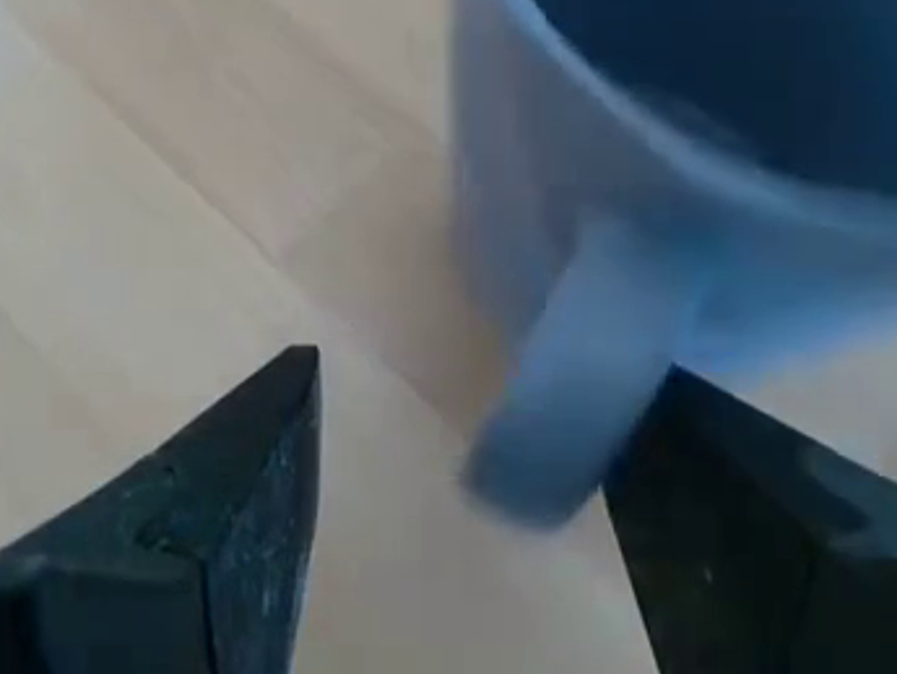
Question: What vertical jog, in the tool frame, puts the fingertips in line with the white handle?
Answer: up: 0.015 metres

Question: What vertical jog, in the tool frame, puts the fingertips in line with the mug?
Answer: up: 0.029 metres

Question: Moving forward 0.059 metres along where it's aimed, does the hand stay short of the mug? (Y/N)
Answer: N

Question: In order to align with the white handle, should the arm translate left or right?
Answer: right

